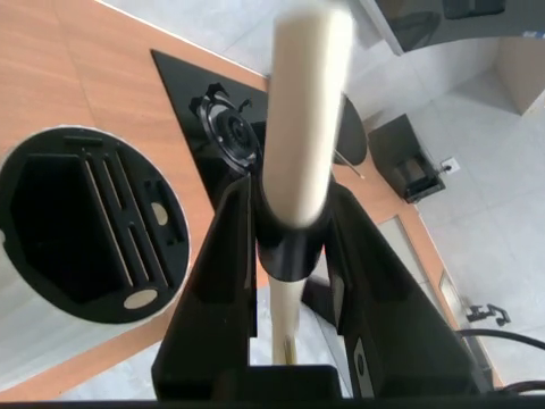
Tell me if the black cooktop near (228, 125) is beyond 35 cm from the camera. (Y/N) Y
Find the distance between point (511, 130) and the camera. A rough figure will do. Tell me briefly. I'd estimate 150 cm.
how far between the black cooktop near (228, 125) and point (125, 158)
A rough figure will do. Tell me briefly. I get 57 cm.
Who's farther from the camera here, point (531, 125) or point (125, 158)? Tell me briefly. That's point (531, 125).
What's the depth of point (195, 58) in this frame? A rough figure will do. Tell me briefly. Estimated at 87 cm.
So how far away from us is point (161, 106) in this picture? A rough figure will do. Tell me briefly. Approximately 69 cm.
For this image, determine the depth of point (66, 23). A rough figure will do. Tell me briefly. About 57 cm.
